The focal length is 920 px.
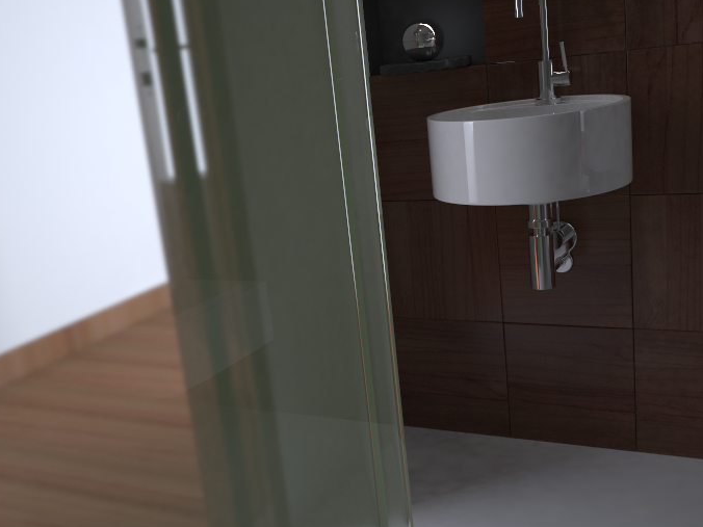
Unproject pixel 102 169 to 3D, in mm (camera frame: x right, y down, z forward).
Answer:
(-126, -47, 462)

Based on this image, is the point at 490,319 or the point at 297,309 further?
the point at 490,319

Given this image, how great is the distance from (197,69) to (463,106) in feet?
5.83

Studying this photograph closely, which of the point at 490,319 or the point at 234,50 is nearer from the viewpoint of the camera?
the point at 234,50

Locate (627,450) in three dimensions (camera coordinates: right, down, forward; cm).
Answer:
(68, 46, 228)

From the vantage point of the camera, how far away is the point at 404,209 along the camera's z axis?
2392mm

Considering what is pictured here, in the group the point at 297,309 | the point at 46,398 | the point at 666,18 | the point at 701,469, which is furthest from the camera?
the point at 701,469

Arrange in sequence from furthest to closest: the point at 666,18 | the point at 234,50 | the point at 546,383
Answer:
the point at 546,383
the point at 666,18
the point at 234,50

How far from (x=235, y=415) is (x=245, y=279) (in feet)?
0.28

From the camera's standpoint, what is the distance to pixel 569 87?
2.13 m

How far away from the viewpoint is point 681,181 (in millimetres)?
2066

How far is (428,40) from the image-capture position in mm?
2196

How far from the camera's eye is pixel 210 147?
0.54 m

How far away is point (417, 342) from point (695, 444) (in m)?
0.72

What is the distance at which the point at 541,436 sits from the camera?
2375 mm

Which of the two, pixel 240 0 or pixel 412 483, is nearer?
pixel 240 0

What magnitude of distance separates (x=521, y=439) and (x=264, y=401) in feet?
6.28

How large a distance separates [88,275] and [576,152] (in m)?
1.47

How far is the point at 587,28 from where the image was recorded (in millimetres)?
2075

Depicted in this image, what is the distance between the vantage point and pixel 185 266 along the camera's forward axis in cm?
52

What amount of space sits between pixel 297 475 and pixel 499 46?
67.4 inches

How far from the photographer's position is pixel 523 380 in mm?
2359

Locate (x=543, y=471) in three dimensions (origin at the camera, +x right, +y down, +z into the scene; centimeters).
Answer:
(46, 50, 222)
